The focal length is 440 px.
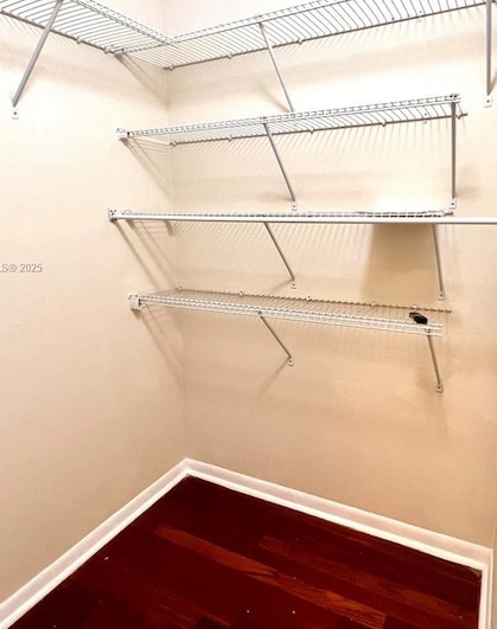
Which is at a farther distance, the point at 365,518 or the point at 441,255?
the point at 365,518

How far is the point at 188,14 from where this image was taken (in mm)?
1762

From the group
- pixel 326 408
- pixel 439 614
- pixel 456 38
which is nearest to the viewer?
pixel 456 38

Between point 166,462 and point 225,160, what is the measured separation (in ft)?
4.80

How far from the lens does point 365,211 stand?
1579 mm

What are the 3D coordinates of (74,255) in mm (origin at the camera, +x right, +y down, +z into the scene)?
(-645, -230, 1642)

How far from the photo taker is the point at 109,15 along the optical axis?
4.25 feet

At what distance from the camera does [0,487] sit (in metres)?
1.54

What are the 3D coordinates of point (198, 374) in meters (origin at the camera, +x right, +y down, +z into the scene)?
(-0.24, 0.28, 2.20)

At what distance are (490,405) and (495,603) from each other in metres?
0.57

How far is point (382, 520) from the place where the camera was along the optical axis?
74.5 inches

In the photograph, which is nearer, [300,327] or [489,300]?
[489,300]

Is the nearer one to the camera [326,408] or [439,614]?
[439,614]

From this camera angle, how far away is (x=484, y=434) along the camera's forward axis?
1.60m

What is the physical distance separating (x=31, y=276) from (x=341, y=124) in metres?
1.22

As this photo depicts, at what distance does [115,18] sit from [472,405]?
5.87 ft

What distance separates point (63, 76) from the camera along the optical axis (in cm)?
150

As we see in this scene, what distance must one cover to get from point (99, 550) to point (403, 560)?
120cm

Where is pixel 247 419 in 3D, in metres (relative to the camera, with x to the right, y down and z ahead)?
(0.00, 0.48, 2.13)

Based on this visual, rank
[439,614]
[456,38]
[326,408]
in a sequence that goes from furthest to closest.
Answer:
[326,408] > [439,614] > [456,38]

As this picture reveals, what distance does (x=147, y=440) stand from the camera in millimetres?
2105

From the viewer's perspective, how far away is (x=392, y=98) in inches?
58.3

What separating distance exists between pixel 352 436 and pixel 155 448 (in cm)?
92
